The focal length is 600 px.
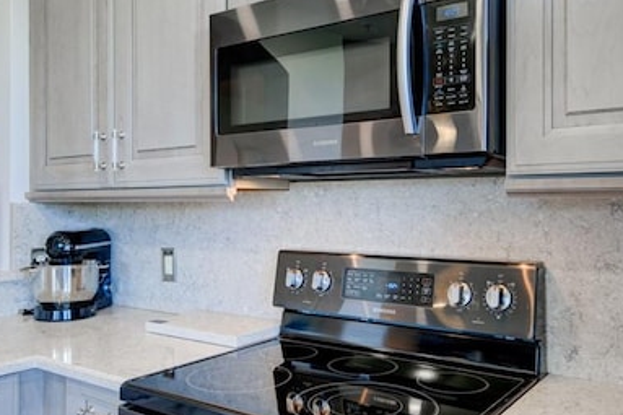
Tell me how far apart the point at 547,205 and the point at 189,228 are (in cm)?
120

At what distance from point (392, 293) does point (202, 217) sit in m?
0.80

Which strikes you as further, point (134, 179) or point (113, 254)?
point (113, 254)

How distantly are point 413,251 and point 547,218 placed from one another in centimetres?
35

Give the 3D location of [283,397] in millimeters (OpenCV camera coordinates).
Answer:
(-56, 383, 1209)

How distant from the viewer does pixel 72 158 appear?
201 centimetres

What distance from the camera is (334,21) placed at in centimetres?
134

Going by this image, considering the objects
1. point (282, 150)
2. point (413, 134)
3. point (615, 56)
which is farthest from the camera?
point (282, 150)

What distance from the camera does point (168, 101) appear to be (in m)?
1.72

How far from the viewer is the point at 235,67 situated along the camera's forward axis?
1541 mm

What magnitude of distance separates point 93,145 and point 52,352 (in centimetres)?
66

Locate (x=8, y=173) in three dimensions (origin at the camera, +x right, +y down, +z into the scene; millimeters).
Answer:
(-1110, -126, 2202)

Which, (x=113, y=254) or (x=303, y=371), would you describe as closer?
(x=303, y=371)

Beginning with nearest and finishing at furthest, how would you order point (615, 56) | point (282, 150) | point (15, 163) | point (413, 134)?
point (615, 56) → point (413, 134) → point (282, 150) → point (15, 163)

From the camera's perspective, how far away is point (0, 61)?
2.22 m

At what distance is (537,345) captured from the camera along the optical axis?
134 cm

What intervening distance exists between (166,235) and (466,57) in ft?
4.41

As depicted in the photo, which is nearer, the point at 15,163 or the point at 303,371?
the point at 303,371

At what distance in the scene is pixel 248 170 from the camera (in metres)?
1.59

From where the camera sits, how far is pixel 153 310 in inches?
86.2

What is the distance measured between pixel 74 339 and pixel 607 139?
1504mm

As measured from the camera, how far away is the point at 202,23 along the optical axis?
64.4 inches

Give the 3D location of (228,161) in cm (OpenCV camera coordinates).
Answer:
(-21, -12, 155)
